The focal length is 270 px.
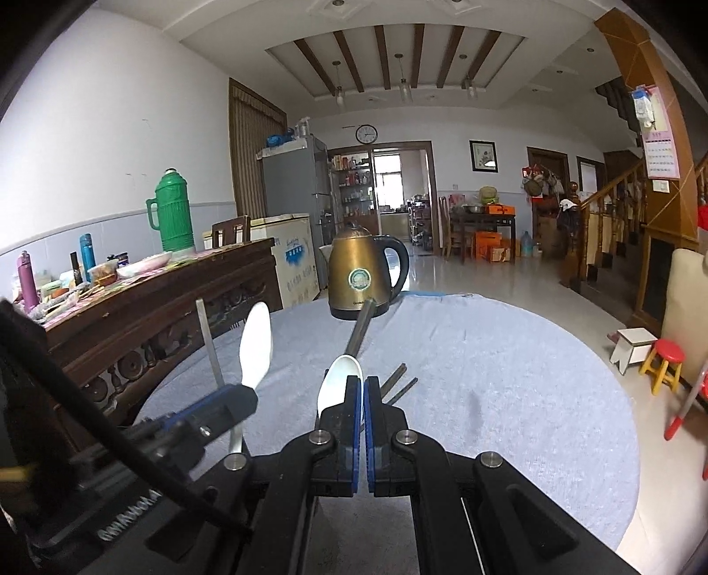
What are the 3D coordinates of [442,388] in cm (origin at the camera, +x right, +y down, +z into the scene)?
(12.4, 11.2, 37.9)

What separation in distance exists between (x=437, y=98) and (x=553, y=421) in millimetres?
4660

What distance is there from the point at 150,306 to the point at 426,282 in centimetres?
284.8

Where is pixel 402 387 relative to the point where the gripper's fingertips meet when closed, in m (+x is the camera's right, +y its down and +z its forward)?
(0.065, 0.076, 0.266)

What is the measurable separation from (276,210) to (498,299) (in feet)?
8.36

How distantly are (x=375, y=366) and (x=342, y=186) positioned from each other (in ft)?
14.56

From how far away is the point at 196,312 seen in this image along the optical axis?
593 millimetres

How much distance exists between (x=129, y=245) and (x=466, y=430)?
1798 mm

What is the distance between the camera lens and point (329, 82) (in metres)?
2.60

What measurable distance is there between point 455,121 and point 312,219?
3117 mm

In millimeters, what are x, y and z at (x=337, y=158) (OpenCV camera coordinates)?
(-358, -2655, 4141)

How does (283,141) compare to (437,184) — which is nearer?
(283,141)

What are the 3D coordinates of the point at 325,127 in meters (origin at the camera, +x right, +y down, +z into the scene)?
(-0.558, -3.199, 3.890)

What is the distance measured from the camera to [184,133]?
4.741 ft

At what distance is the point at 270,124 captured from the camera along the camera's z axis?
111.06 inches

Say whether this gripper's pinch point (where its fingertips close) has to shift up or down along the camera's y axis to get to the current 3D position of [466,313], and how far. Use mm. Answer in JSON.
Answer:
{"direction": "up", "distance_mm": 33}

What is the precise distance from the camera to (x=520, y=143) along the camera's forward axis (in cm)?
340.0

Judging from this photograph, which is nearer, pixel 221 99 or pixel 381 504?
pixel 381 504

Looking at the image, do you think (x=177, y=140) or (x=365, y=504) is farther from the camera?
(x=177, y=140)

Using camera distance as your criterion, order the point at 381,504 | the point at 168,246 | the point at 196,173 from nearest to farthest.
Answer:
the point at 381,504, the point at 168,246, the point at 196,173

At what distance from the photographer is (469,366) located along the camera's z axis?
1.387 feet

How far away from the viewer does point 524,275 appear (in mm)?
2955

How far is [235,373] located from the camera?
1.541ft

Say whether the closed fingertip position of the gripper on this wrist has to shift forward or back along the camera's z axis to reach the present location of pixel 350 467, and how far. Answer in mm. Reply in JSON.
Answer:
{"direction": "back", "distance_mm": 58}

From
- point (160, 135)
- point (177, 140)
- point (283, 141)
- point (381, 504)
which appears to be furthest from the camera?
point (283, 141)

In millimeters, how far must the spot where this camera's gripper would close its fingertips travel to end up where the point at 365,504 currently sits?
176

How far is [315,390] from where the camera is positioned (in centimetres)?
40.9
